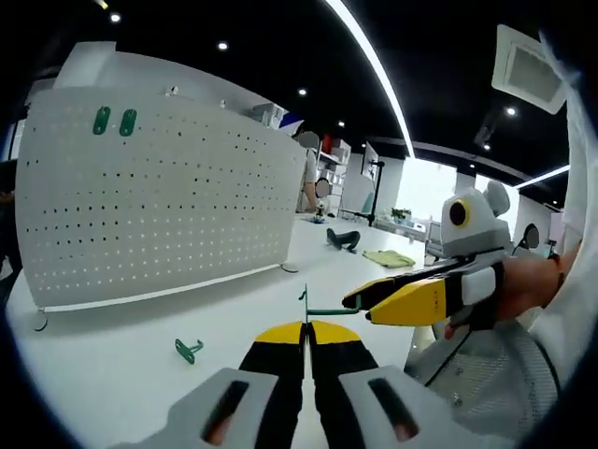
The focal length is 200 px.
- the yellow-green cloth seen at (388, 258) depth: 87.3 centimeters
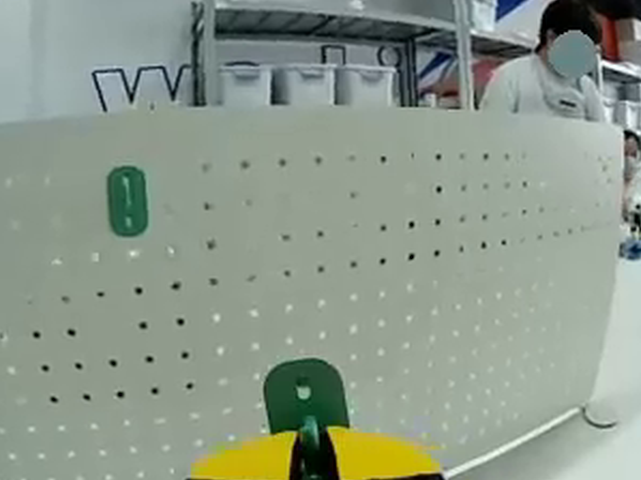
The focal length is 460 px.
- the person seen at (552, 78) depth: 144.3 centimeters
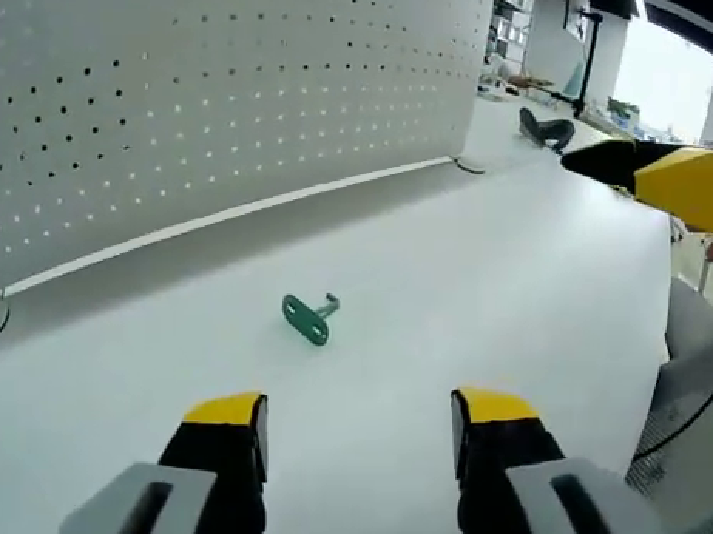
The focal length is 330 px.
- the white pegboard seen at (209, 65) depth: 21.8 centimeters
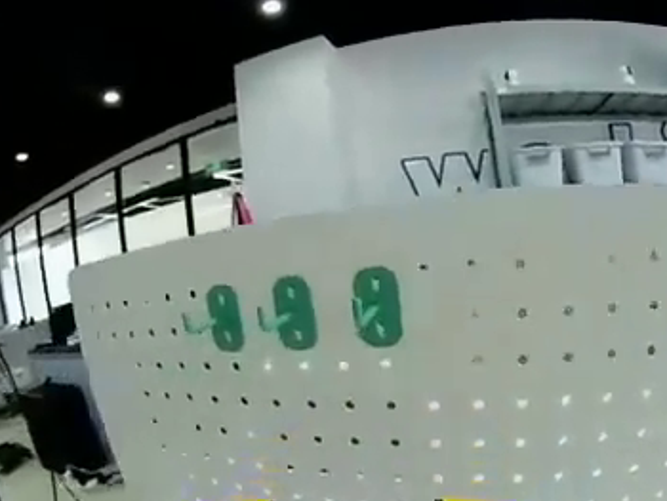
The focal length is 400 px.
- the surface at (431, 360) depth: 20.9 centimeters
